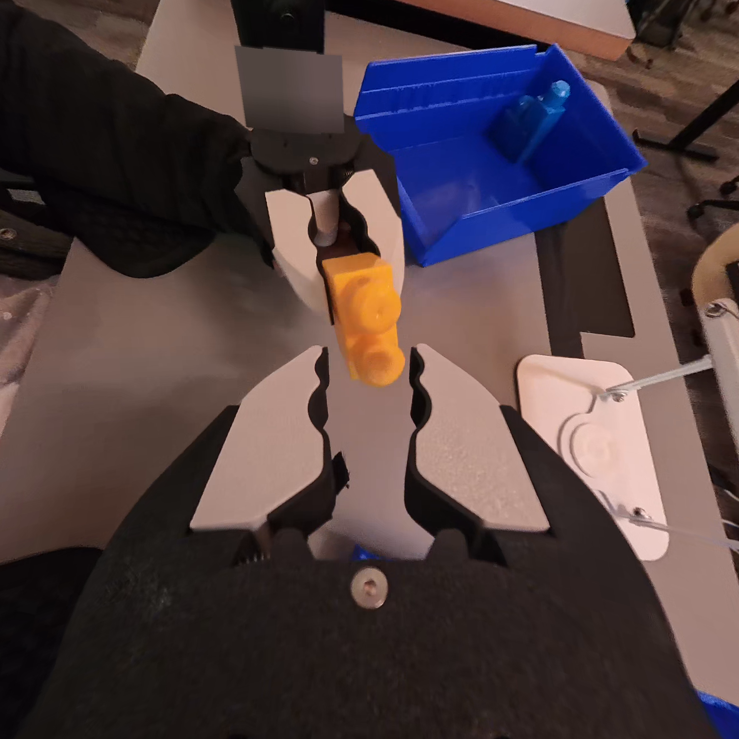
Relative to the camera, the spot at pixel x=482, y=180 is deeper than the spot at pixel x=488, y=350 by 79 mm.
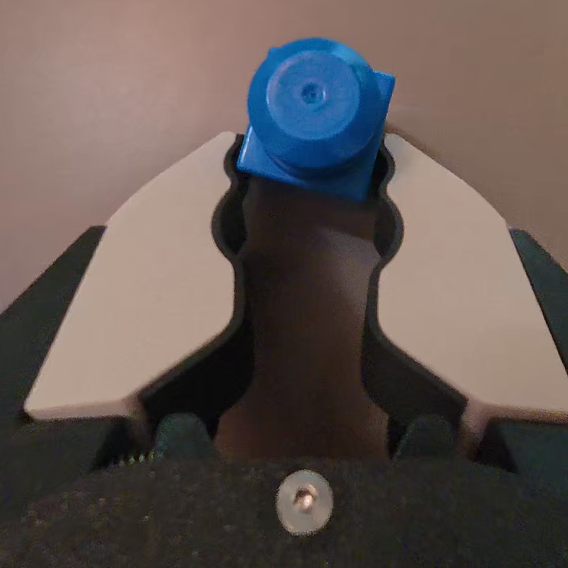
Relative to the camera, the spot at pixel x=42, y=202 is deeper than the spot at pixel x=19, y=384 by 80 mm.
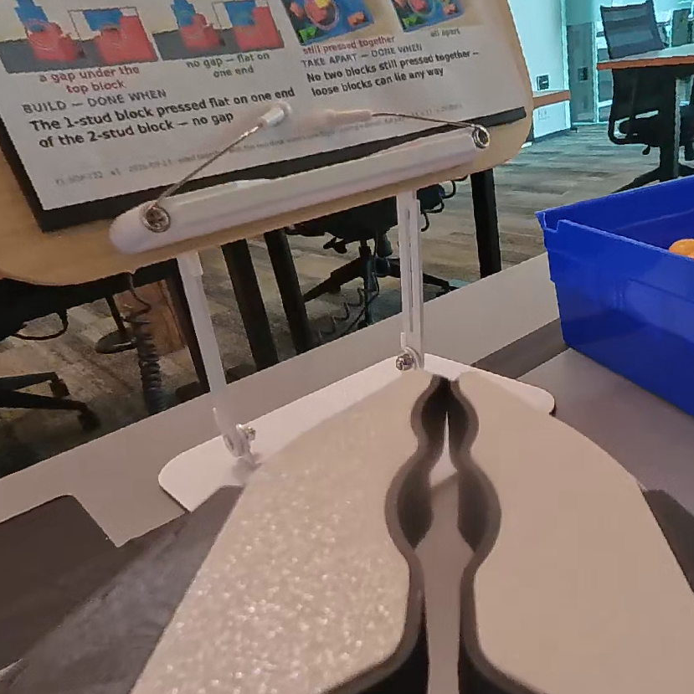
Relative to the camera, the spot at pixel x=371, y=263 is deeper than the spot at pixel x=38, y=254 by 2491 mm.
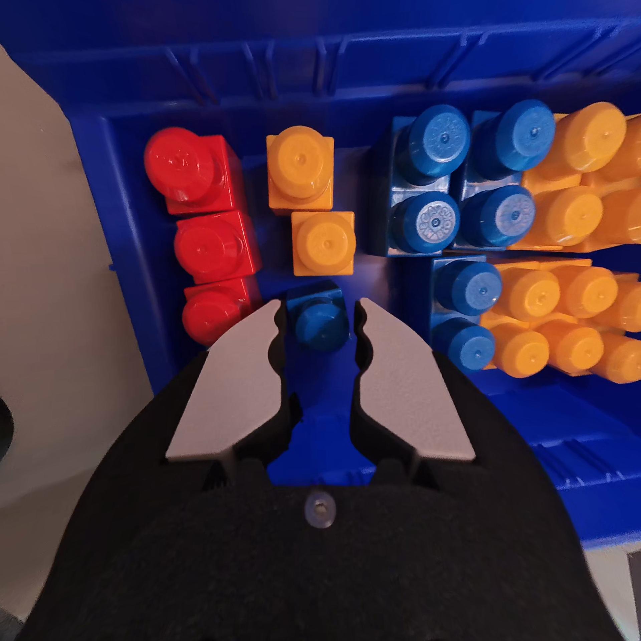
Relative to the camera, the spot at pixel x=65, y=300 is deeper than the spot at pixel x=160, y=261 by 40 mm.
